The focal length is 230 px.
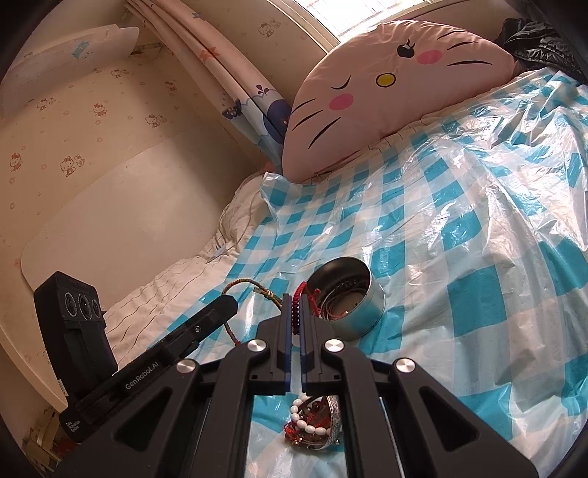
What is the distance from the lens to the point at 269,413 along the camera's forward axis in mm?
203

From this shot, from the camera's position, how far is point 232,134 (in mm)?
1248

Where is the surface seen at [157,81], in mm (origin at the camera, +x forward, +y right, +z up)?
(932, -872, 1046)

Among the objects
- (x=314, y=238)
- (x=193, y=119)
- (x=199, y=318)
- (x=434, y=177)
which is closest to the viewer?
(x=199, y=318)

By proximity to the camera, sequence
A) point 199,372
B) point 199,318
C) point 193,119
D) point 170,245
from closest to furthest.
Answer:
1. point 199,372
2. point 199,318
3. point 170,245
4. point 193,119

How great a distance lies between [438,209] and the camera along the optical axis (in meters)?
0.291

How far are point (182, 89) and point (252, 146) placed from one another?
0.646 metres

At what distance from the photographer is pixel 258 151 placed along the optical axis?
4.092ft

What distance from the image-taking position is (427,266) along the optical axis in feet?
0.771

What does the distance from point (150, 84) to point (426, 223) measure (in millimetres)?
1568

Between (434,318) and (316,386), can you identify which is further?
(434,318)

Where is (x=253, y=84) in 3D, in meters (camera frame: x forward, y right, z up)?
(0.849, -0.195, 0.762)

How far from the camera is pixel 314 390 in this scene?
66 millimetres

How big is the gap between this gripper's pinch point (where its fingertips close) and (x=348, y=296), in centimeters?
18.0

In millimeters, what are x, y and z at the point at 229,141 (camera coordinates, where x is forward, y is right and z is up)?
(1239, -405, 644)

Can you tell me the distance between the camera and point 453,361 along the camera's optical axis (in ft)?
0.455

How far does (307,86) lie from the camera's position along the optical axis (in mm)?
755

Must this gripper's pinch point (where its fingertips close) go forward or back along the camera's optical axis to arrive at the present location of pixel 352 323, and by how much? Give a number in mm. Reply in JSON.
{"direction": "forward", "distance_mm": 100}

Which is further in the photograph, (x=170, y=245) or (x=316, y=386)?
(x=170, y=245)

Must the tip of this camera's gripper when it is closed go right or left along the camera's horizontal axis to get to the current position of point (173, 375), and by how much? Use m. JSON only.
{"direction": "left", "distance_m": 0.042}

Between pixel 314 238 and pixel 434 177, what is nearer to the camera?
pixel 434 177

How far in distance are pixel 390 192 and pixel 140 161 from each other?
101.3cm

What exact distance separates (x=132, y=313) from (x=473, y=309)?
0.670 metres

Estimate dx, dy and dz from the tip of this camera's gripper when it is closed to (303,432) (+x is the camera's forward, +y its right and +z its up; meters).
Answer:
(0.029, 0.006, -0.136)

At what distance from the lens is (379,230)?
37.1 cm

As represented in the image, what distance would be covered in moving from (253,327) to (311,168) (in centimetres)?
69.3

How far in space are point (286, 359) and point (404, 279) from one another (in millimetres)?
223
